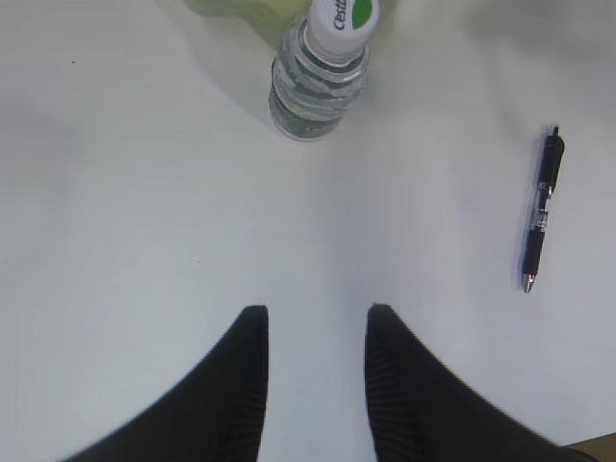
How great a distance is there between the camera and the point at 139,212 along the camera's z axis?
380 millimetres

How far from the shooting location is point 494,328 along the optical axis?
409mm

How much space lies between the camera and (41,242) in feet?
1.215

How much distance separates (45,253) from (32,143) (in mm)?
86

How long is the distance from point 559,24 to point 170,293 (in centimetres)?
41.2

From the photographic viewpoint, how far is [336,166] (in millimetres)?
400

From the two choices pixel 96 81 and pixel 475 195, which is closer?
pixel 96 81

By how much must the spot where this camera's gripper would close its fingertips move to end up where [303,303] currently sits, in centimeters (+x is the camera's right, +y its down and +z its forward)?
(-0.7, 3.8, 27.1)

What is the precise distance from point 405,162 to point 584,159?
16.4 cm

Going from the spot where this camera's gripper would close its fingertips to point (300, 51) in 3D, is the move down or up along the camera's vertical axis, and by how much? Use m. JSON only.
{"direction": "up", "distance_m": 0.125}

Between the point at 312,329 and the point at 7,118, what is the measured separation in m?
0.292

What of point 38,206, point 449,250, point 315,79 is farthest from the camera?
point 449,250

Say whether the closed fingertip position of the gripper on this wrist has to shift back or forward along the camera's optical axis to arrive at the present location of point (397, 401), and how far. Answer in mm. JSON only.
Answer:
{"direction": "back", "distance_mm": 34}

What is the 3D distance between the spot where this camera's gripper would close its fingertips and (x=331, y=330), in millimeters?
280

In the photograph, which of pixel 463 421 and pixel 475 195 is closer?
pixel 463 421

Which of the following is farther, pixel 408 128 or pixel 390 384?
pixel 408 128

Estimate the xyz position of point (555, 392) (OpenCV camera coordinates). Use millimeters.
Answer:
(214, 153, 413)

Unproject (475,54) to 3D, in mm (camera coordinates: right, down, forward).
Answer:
(147, -141, 419)

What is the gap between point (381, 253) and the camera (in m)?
0.401

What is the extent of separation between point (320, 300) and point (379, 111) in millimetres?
169

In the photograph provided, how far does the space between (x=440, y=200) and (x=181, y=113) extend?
0.230m

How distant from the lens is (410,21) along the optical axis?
1.358 ft

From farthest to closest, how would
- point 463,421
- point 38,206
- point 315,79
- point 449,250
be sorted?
point 449,250 > point 38,206 > point 315,79 > point 463,421

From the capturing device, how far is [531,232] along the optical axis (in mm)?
416

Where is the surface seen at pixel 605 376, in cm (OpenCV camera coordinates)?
(26.1, 14.2, 41.8)

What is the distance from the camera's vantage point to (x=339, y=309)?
39.4 cm

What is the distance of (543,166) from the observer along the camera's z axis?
0.419 m
